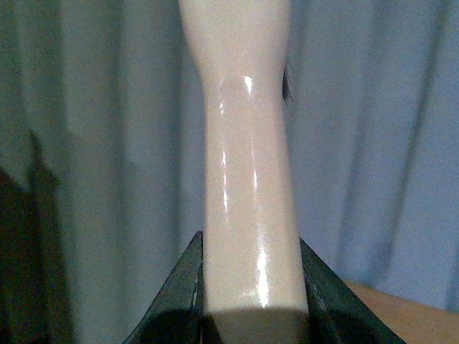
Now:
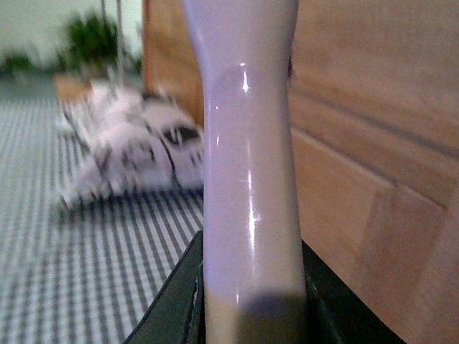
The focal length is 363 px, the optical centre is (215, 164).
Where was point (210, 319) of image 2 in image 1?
moved
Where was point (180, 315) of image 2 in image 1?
on the gripper
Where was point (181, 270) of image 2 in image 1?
on the gripper
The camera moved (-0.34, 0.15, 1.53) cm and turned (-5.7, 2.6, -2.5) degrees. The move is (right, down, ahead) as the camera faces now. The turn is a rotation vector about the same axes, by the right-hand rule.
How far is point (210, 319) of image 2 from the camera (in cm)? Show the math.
Same point in image 1: it moved, so can't triangulate
Depth by eye ≈ 7.8 cm
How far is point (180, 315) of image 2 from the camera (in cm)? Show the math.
Same point in image 1: it moves with the camera, so can't triangulate
Depth by eye ≈ 6.8 cm
